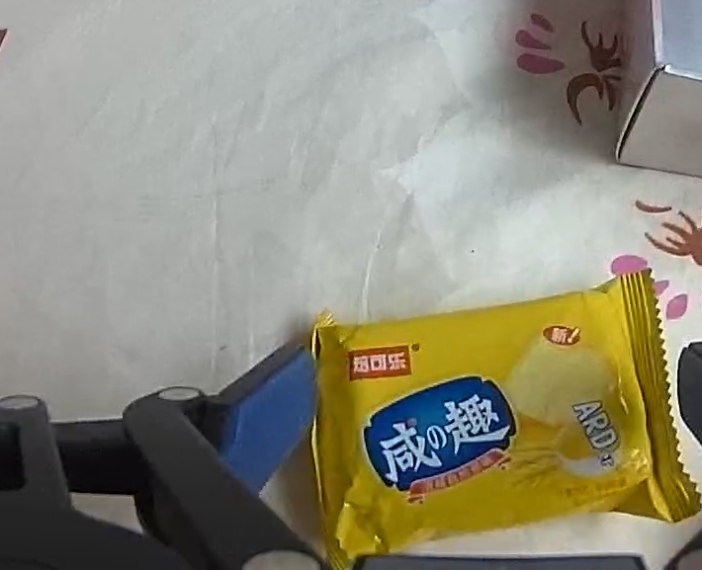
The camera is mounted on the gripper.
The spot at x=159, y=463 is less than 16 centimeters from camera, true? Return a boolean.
true
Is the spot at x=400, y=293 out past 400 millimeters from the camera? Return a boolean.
false
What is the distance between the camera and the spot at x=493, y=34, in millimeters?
about 227 millimeters
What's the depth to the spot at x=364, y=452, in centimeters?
about 16.0 centimeters
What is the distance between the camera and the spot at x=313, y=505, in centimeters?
about 17.3 centimeters
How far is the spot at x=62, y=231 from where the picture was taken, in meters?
about 0.211 meters
